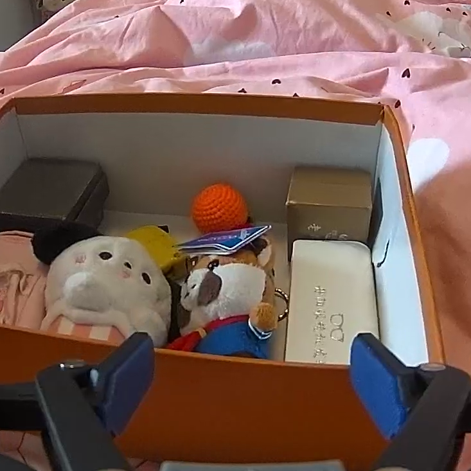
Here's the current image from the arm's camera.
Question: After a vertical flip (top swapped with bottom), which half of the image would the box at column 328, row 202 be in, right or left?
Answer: Right.

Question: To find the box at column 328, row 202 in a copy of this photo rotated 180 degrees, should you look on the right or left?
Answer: Left.

